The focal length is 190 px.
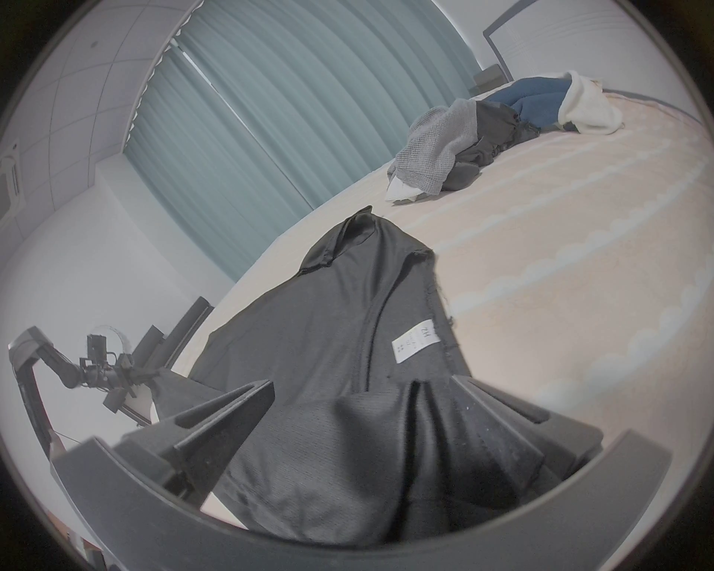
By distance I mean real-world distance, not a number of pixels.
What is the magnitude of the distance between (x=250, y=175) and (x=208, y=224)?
87.4cm

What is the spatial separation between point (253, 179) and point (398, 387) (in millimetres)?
1981

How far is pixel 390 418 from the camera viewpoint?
3.54 inches

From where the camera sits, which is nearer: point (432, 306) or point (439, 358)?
point (439, 358)

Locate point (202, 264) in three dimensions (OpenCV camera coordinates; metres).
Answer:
(-1.919, -0.271, 1.996)

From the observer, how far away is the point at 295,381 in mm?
159

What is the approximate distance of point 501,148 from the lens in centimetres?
25.1

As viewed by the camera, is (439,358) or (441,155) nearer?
(439,358)

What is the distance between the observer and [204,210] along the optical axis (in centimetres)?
170.3

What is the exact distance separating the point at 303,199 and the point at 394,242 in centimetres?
160.3

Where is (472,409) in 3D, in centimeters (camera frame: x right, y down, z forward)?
(4.9, 5.3, 6.6)

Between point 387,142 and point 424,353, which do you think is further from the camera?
point 387,142

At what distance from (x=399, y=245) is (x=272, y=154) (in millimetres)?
1723

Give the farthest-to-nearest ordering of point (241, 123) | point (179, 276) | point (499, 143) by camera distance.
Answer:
point (179, 276)
point (241, 123)
point (499, 143)

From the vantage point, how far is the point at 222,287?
7.140ft

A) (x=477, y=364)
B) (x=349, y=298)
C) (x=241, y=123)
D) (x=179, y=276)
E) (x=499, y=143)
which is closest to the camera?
(x=477, y=364)

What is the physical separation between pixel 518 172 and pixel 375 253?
0.224m

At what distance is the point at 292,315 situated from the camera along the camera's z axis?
0.838 feet

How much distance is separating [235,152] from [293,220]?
2.775 ft

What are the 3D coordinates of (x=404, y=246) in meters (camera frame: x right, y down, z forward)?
(0.049, -0.041, 0.192)

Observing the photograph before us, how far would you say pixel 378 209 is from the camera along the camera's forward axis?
1.247ft

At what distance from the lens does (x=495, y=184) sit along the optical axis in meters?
0.196

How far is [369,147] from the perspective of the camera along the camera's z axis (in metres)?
1.223
